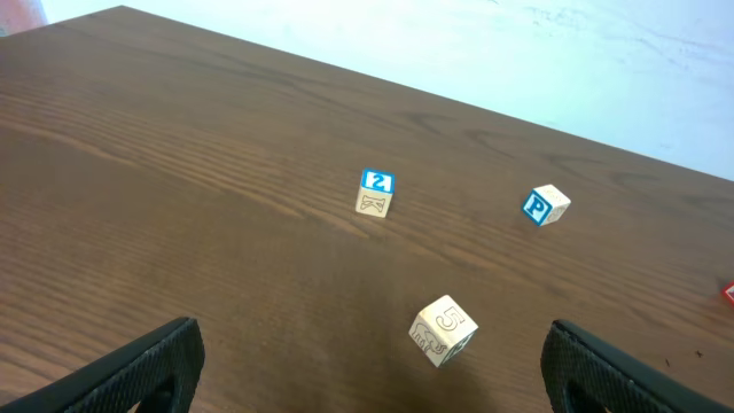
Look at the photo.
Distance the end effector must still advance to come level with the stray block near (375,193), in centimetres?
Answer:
23.1 cm
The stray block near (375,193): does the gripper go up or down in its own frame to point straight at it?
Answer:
down
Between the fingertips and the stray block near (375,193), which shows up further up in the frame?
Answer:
the stray block near (375,193)
